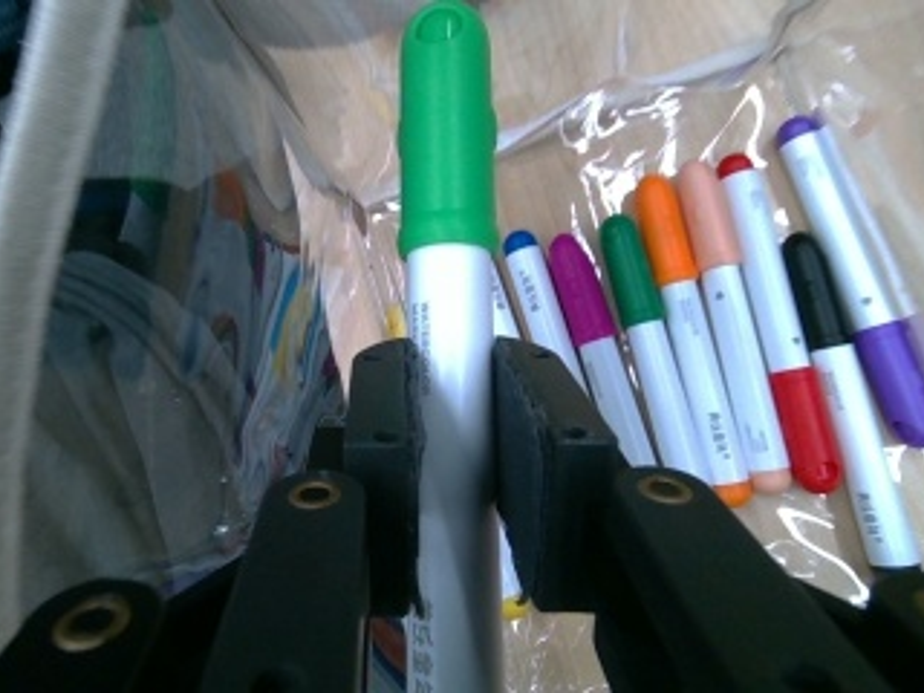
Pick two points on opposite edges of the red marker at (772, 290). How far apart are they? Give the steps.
Actual size ≈ 13.4 cm
Edges: (738, 153), (823, 492)
Size in the image = √((823 - 738)² + (492 - 153)²) = 349 px
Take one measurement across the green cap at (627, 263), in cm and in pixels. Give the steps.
Actual size ≈ 4.5 cm
Edges: (615, 215), (643, 321)
Size in the image = √((643 - 615)² + (321 - 215)²) = 110 px
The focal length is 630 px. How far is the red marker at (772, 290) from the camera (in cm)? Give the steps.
Depth = focal length · actual size / size in the image = 630 · 13.4 / 349 = 24.2 cm
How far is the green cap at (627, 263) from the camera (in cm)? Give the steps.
Depth = focal length · actual size / size in the image = 630 · 4.5 / 110 = 25.8 cm
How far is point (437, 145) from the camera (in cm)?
10.7
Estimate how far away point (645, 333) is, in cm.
24.4
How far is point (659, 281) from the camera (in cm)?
24.9
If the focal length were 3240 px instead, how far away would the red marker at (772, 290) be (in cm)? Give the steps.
Depth = focal length · actual size / size in the image = 3240 · 13.4 / 349 = 124.4 cm
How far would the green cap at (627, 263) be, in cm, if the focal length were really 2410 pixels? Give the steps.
Depth = focal length · actual size / size in the image = 2410 · 4.5 / 110 = 98.6 cm
